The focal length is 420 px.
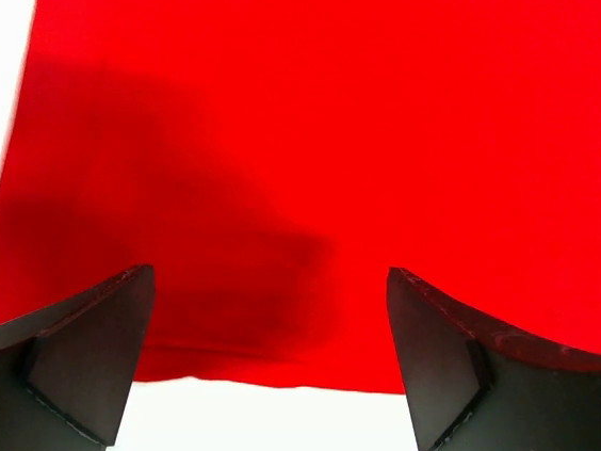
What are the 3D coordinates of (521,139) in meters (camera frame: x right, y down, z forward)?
(0.110, -0.043, 0.212)

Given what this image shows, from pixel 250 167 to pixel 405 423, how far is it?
0.19 metres

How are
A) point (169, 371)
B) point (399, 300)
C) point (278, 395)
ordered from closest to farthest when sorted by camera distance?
point (399, 300), point (169, 371), point (278, 395)

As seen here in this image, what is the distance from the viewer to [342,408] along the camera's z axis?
0.24 m

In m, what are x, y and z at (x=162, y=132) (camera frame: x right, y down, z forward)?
(-0.054, -0.036, 0.161)

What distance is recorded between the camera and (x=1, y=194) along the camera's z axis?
0.15 metres

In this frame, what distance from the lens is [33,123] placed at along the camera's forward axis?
0.15 metres

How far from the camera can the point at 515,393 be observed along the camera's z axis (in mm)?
67

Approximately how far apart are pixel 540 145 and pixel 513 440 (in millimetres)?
188

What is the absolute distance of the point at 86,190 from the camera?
0.16m

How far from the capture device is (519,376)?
2.60 inches

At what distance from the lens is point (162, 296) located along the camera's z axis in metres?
0.18

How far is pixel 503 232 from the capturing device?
23.1cm

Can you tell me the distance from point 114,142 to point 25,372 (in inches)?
4.04

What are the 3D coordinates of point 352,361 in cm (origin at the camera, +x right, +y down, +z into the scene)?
(2.8, 7.5, 23.1)

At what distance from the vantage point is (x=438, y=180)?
0.21 m

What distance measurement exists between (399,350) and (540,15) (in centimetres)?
16.3

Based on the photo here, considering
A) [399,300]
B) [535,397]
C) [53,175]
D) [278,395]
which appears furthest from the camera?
[278,395]

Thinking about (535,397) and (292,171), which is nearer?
(535,397)

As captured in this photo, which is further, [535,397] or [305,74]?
[305,74]

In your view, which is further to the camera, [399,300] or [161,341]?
[161,341]

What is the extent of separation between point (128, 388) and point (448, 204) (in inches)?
6.54

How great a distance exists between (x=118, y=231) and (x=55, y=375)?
0.305 feet
